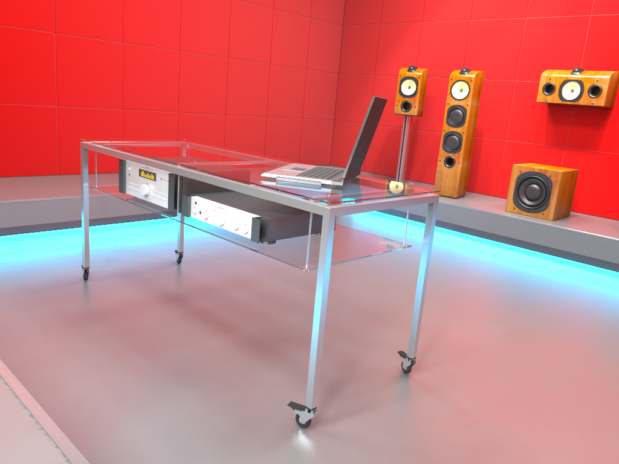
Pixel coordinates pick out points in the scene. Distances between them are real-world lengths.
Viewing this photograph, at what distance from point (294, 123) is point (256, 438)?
4376mm

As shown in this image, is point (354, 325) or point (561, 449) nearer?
point (561, 449)

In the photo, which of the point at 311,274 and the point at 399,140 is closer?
the point at 311,274

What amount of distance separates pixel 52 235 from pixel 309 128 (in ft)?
10.2

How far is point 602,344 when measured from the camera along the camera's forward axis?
7.87 feet

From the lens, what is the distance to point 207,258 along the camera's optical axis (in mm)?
3128

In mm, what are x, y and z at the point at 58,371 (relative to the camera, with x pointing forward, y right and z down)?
(1788, -838, 467)

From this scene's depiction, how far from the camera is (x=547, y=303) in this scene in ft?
9.41

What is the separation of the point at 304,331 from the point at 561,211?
101 inches

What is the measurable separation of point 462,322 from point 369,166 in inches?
133

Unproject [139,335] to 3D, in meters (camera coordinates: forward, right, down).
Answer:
(2.10, -0.66, 0.40)

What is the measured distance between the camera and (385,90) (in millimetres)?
5452

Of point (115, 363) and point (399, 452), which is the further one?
point (115, 363)

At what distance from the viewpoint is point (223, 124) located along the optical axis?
194 inches

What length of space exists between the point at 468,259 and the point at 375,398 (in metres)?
2.03

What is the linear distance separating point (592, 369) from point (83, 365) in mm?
1932

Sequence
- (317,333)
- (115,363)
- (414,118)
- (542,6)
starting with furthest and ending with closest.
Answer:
(414,118), (542,6), (115,363), (317,333)

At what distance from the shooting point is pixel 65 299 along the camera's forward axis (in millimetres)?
2379

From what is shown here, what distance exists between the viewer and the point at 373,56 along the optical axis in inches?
217

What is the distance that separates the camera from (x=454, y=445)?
62.1 inches

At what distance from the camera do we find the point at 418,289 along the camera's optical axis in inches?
74.1

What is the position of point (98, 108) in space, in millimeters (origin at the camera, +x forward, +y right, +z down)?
(4075, -1606, -940)

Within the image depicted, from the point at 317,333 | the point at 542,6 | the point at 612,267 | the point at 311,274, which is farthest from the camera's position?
the point at 542,6
